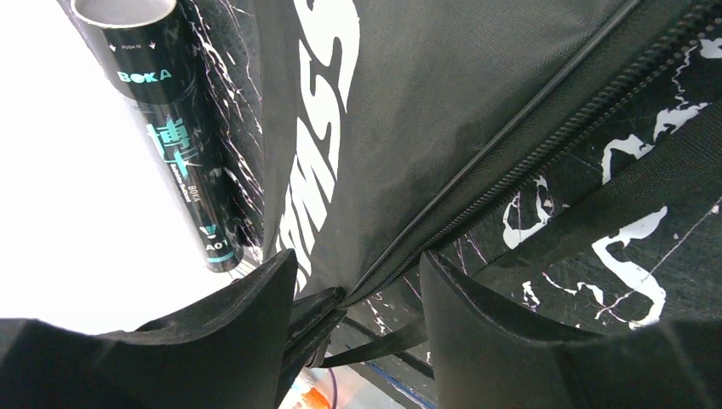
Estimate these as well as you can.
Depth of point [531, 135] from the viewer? About 10.4 centimetres
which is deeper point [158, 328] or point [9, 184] Point [9, 184]
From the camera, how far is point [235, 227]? About 51.7 centimetres
